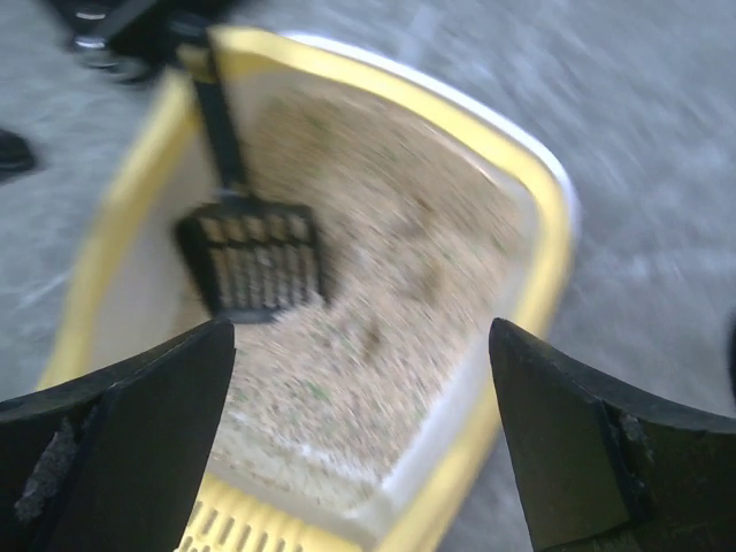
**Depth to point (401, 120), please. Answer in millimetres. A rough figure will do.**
353 mm.

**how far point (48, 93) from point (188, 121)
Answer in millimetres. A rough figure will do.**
234 mm.

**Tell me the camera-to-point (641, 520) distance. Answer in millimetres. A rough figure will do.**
66 mm.

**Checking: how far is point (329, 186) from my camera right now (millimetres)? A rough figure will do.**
358 mm.

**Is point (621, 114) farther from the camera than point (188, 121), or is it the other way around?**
Point (621, 114).

